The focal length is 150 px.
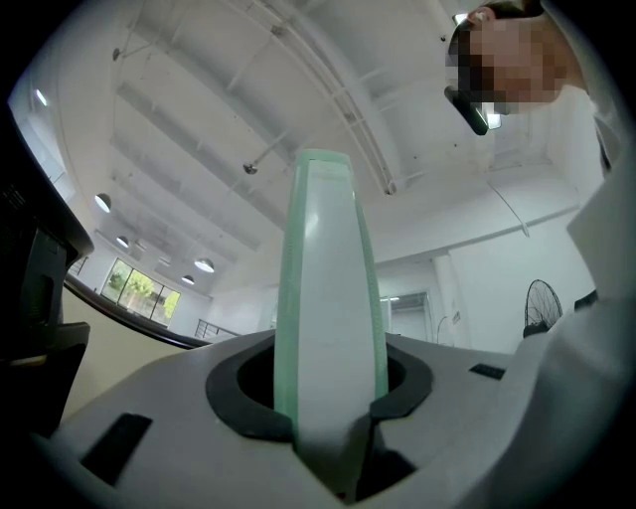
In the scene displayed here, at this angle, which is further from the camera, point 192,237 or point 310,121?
point 192,237

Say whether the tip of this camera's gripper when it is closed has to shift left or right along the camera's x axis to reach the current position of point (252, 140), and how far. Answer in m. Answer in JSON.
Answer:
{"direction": "left", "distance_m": 1.106}

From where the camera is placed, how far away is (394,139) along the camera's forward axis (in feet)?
5.513

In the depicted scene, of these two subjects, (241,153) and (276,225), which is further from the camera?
(276,225)

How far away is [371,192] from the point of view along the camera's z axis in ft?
8.513

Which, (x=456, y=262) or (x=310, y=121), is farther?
(x=310, y=121)

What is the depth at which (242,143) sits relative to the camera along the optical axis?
6.904 feet

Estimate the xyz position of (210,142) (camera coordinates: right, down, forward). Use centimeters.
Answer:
(-202.5, -209.1, 205.5)

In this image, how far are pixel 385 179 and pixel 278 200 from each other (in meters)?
2.201

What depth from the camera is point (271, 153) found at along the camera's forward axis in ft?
6.763

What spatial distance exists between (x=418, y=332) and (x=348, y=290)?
5.287m

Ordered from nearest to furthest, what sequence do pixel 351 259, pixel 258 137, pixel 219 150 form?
pixel 351 259 < pixel 258 137 < pixel 219 150

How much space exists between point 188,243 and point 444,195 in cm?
675.7

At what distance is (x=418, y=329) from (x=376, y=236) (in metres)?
3.752

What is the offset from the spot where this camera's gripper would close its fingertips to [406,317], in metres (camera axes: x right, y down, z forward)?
(2.812, 1.976, 4.060)

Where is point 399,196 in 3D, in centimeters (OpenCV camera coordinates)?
(133.7, -94.9, 219.5)

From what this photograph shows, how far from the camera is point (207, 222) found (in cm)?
351.3

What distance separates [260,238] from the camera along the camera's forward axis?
420.5 centimetres

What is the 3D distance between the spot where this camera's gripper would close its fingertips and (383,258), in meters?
1.936

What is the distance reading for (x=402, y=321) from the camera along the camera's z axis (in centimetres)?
418.6

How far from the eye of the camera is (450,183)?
5.605 feet

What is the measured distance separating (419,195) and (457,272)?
52.18 inches

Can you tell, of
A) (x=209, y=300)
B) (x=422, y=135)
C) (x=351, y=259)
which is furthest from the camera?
(x=209, y=300)

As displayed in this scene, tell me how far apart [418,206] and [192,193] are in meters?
4.778

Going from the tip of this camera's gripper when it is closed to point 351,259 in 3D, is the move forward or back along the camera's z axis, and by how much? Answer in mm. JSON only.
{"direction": "back", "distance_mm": 41}

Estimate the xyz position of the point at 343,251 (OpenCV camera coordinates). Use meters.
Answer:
(0.012, -0.001, 0.070)

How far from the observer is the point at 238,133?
76.64 inches
